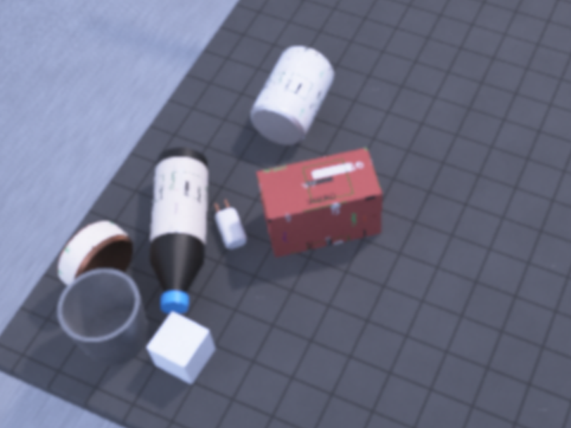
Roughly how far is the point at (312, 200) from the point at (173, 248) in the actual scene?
16.5 centimetres
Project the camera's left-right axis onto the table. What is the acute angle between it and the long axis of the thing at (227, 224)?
70°
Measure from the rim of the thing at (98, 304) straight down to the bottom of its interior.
7.5 centimetres
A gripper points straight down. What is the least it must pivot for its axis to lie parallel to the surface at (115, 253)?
0°
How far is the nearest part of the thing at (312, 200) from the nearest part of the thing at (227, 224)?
2.8 centimetres
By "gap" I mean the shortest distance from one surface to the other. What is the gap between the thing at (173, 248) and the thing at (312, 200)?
6.6 centimetres
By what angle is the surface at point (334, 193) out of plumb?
89°
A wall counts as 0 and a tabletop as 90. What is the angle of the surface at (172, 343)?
90°
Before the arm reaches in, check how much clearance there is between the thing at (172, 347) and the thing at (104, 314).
2.0 centimetres
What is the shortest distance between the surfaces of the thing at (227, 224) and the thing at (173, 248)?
1.2 centimetres
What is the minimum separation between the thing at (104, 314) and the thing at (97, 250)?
0.8 centimetres
